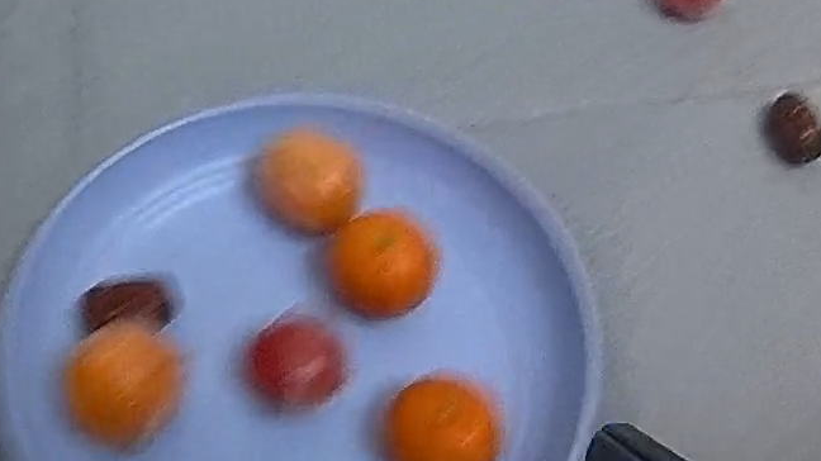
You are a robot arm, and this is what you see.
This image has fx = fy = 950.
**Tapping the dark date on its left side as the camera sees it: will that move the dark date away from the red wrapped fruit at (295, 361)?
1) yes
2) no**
2

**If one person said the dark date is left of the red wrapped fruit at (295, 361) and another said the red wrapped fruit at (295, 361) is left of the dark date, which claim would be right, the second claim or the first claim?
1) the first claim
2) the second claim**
1

